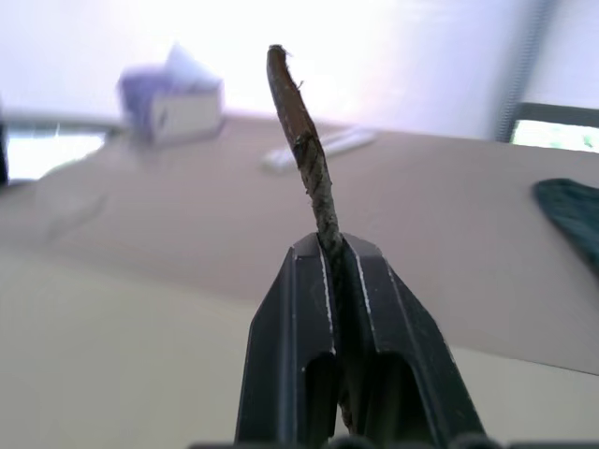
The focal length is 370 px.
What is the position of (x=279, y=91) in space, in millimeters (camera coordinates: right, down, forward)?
(-4, -29, 80)

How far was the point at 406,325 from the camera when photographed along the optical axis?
0.063 m

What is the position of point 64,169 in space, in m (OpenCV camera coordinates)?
(-0.257, -0.059, 0.399)

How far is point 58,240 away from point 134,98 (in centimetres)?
27.8

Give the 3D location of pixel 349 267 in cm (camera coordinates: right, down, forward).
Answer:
(1.0, 0.9, 7.4)

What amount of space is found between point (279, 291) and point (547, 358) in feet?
0.654

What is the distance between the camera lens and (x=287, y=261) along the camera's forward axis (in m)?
0.076

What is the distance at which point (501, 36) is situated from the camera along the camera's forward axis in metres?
0.742

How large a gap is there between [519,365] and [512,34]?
78.4 cm

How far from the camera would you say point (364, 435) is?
0.067 m

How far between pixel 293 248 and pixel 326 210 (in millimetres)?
11

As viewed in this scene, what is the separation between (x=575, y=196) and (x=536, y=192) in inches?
1.29

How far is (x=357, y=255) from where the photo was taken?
0.245 feet

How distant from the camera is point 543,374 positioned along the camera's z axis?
0.190 m

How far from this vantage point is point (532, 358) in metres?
0.199

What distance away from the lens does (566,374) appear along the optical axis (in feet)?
0.626

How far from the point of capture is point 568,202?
349 mm
